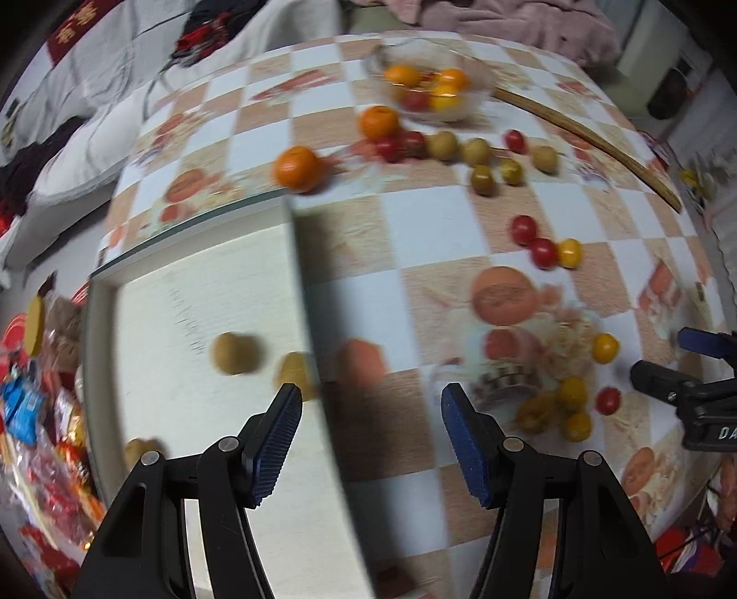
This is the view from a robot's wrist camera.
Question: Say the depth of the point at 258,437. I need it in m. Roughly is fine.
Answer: 0.08

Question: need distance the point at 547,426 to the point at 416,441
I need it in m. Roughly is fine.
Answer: 0.09

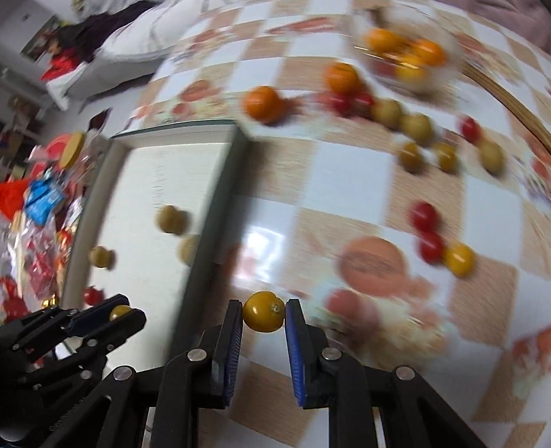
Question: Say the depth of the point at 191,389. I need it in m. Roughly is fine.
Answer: 0.06

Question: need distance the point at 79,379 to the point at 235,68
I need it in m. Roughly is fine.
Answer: 0.35

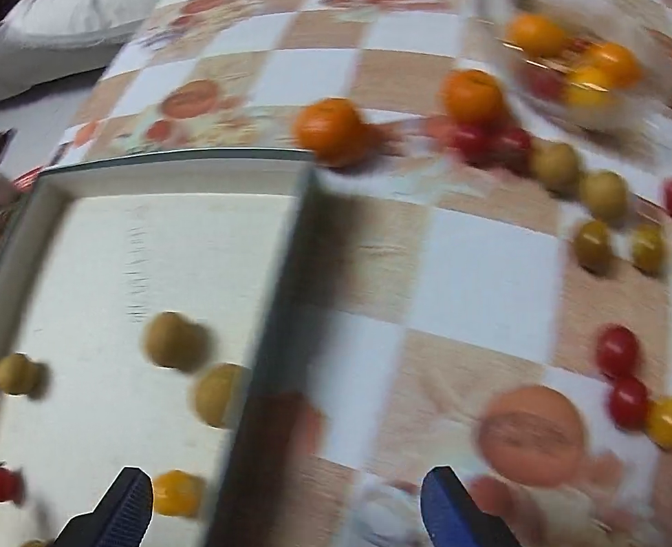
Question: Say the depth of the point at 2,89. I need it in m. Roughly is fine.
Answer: 1.36

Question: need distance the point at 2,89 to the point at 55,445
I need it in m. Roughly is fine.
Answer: 2.03

